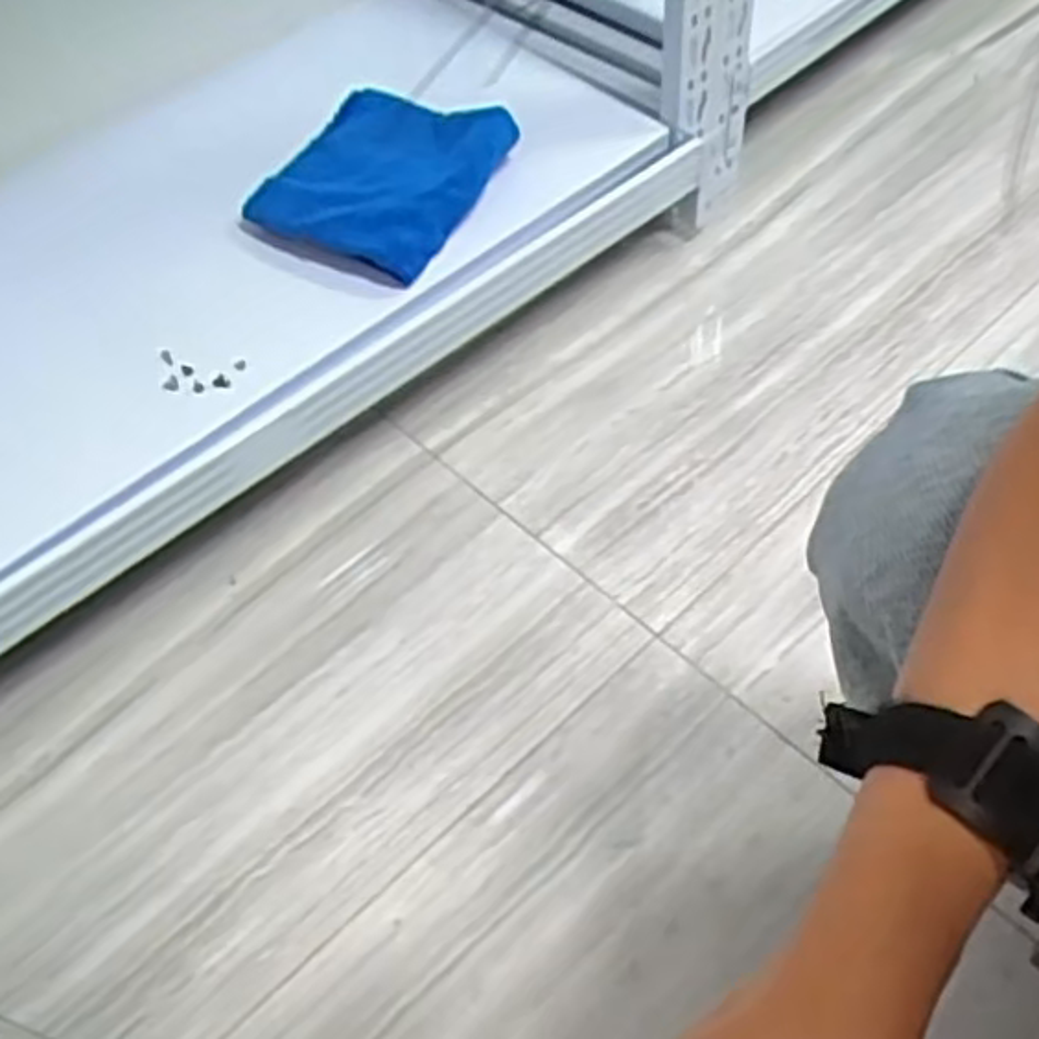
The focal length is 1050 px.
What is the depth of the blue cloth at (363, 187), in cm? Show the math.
Edges: (242, 218), (518, 130)
Actual size ≈ 24.9 cm
Size in pixels = √((518 - 242)² + (218 - 130)²) = 290 px
Depth = focal length · actual size / size in pixels = 1050 · 24.9 / 290 = 90.2 cm
